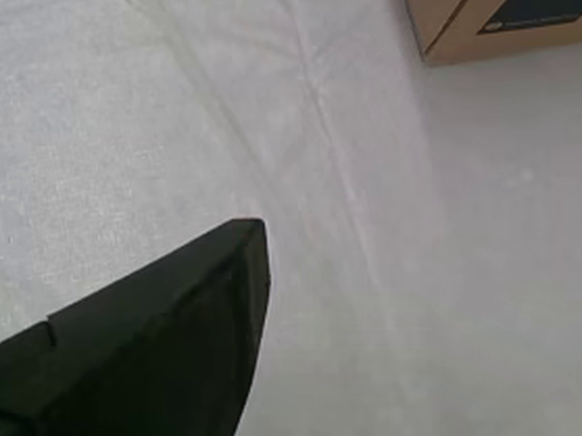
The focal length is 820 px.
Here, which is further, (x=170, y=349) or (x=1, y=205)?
(x=1, y=205)

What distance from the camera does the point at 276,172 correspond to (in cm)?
32.4

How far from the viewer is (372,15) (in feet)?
1.107

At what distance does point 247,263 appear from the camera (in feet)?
0.334

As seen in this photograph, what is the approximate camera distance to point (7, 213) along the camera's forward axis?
1.021 feet

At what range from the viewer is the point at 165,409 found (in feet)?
0.271

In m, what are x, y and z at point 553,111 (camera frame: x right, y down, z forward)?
(0.114, -0.046, 0.342)

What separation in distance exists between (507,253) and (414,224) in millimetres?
41

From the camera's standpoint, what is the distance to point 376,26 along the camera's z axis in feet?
1.106

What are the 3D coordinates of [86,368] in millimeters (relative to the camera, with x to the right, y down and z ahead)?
(-16, 12, 71)

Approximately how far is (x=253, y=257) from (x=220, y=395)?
0.69 inches

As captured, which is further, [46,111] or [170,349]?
[46,111]

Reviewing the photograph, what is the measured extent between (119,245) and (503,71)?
0.170m

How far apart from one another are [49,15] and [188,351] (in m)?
0.267

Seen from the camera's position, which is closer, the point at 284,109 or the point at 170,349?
the point at 170,349

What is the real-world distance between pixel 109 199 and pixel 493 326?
0.153 metres

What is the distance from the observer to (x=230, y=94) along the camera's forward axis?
0.327 m

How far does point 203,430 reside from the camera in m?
0.091

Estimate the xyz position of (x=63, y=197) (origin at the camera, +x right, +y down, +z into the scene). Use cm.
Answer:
(-8.0, -0.9, 31.4)

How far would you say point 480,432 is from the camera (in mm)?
316

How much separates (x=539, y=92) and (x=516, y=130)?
22 millimetres
